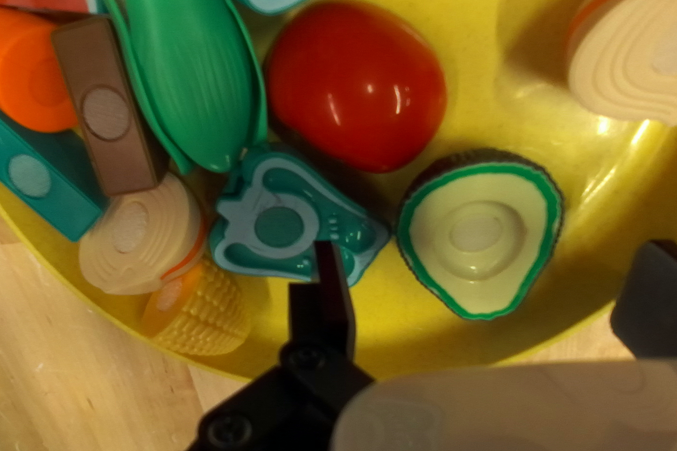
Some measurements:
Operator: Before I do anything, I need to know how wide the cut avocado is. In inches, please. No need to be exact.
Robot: 2 in
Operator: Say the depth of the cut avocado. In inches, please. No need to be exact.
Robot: 6 in
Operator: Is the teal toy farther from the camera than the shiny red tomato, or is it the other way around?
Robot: the teal toy
